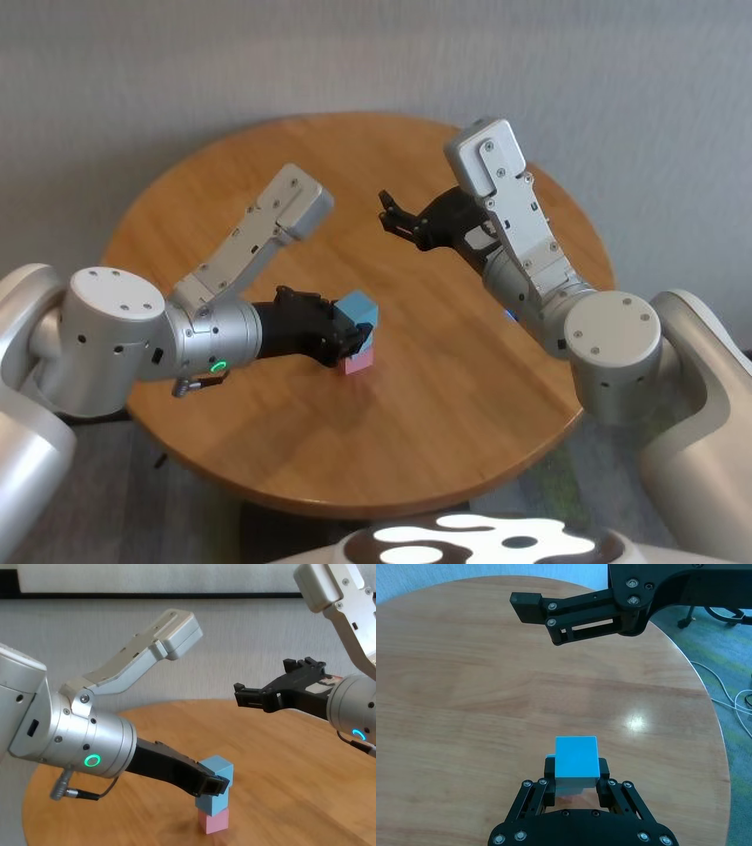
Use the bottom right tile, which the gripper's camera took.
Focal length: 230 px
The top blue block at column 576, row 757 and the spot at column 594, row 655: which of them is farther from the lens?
The spot at column 594, row 655
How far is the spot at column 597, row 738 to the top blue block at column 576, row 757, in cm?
Approximately 11.9 cm
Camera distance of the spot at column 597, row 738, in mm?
Approximately 273 mm
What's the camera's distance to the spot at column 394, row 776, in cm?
Approximately 24.7 cm
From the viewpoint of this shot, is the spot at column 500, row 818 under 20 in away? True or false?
True
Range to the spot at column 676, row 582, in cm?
Approximately 11.8 cm
